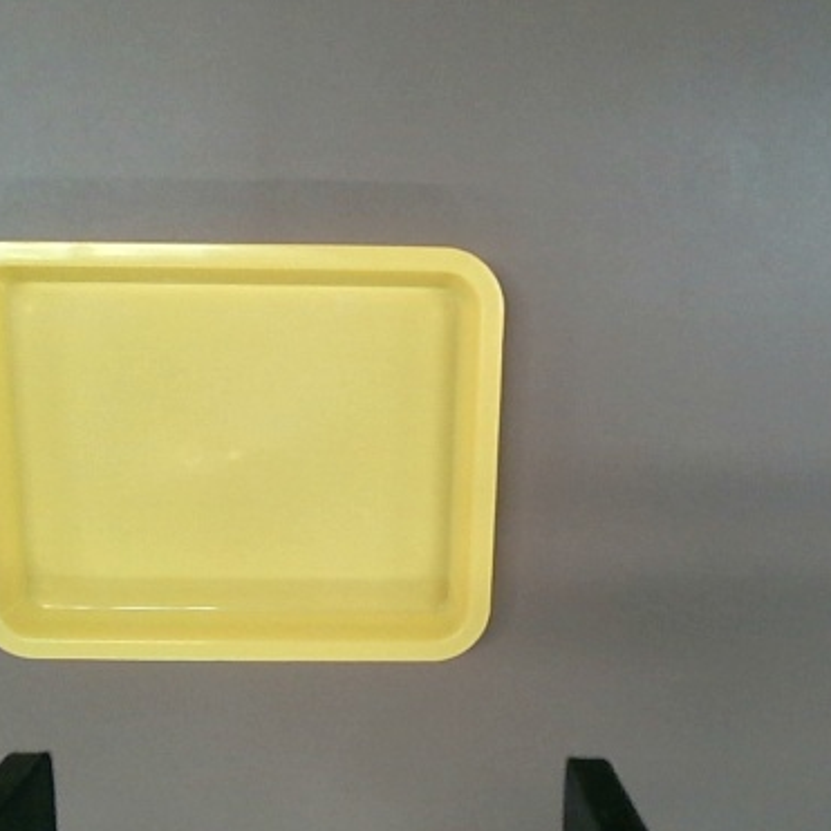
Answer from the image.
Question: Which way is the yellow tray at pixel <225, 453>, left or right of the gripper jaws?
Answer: Left

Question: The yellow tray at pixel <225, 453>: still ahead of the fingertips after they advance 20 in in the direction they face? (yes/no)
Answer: No

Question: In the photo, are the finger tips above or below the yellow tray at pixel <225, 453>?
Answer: Below

